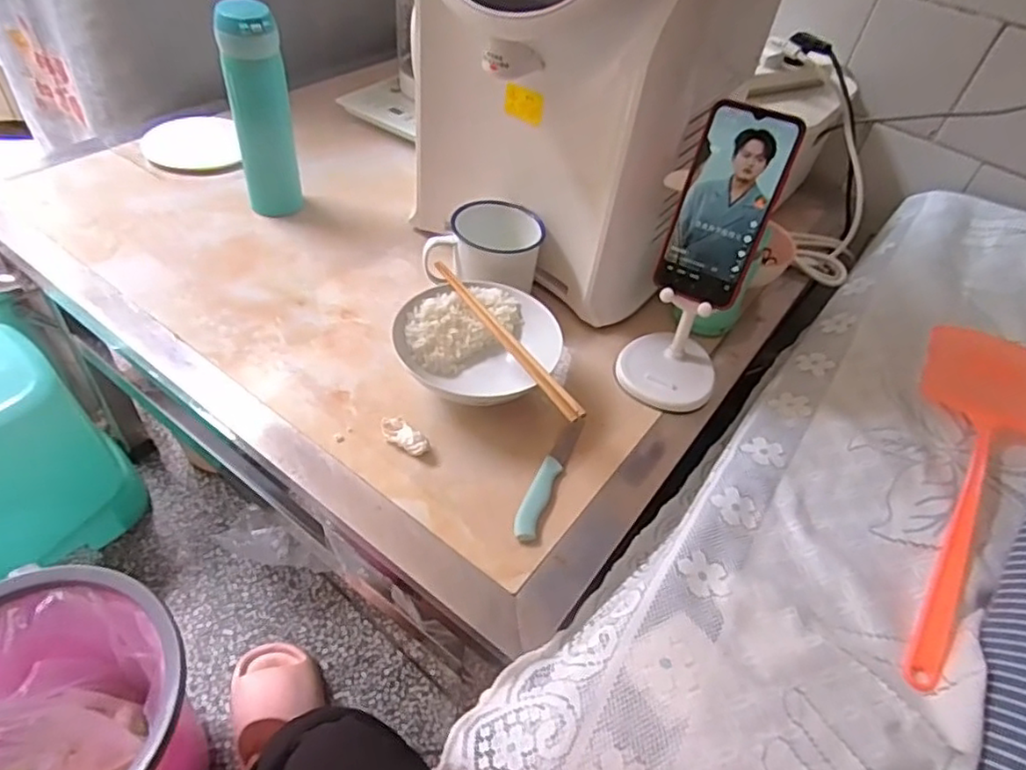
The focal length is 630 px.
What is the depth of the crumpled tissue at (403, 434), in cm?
55.3
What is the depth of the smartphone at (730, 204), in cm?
53.6
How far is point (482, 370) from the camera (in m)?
0.57
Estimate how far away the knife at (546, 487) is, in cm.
54.9
